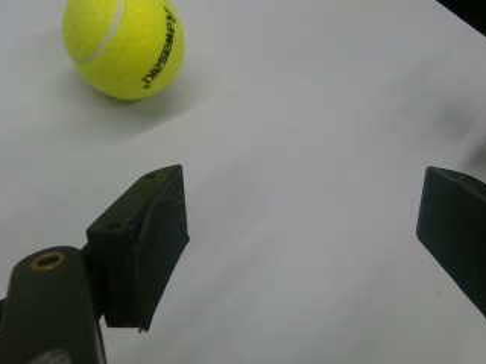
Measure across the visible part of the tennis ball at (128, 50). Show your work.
Actual size ≈ 6.0 cm
Endpoints: (67, 50), (183, 50)
Size in pixels = 183 - 67 = 116 px
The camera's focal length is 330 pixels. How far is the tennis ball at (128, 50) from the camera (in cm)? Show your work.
Depth = focal length * actual size / size in pixels = 330 * 6.0 / 116 = 17.1 cm
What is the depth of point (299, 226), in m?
0.206
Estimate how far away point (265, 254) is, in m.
0.191
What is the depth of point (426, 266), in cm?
21.8
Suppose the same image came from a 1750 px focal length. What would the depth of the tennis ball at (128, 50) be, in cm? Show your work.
Depth = focal length * actual size / size in pixels = 1750 * 6.0 / 116 = 90.5 cm
